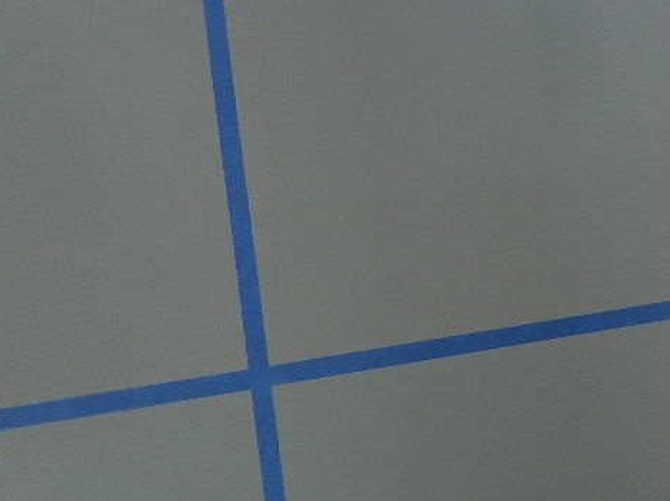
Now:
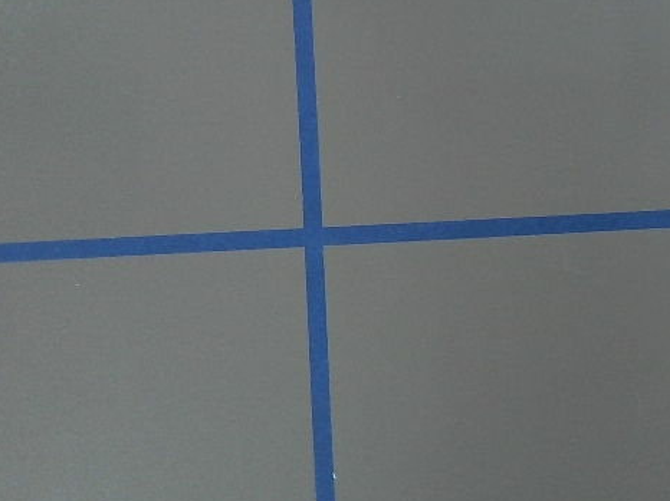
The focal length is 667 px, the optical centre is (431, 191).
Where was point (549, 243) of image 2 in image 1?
[512, 356]
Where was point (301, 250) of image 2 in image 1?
[247, 394]
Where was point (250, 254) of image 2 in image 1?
[192, 404]
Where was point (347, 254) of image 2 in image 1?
[298, 393]
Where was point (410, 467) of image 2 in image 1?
out of view
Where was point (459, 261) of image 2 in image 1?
[419, 386]
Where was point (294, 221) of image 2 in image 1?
[237, 363]
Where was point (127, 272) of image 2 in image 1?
[54, 439]
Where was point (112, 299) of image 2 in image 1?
[40, 471]
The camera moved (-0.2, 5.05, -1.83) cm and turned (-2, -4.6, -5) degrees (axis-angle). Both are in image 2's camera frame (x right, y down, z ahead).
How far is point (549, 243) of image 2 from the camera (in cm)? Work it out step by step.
In image 1: (512, 356)
Lens distortion: small
Corrected for the turn = (512, 356) rotated by (2, 4.6, 5) degrees = (552, 342)
Disparity in y = 342 − 243 = 99 px
Pixels from centre = 342 − 191 = 151 px
Depth = (focal length × move down − pixels from centre × move ahead) / disparity = (667 × 5.05 − 151 × (-1.83)) / 99 = (3368.35 − (-276.33)) / 99 = 3644.68 / 99 = 36.8 cm
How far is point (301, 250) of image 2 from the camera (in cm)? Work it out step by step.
In image 1: (247, 394)
Lens distortion: small
Corrected for the turn = (247, 394) rotated by (2, 4.6, 5) degrees = (290, 351)
Disparity in y = 351 − 250 = 101 px
Pixels from centre = 351 − 191 = 160 px
Depth = (focal length × move down − pixels from centre × move ahead) / disparity = (667 × 5.05 − 160 × (-1.83)) / 101 = (3368.35 − (-292.8)) / 101 = 3661.15 / 101 = 36.2 cm
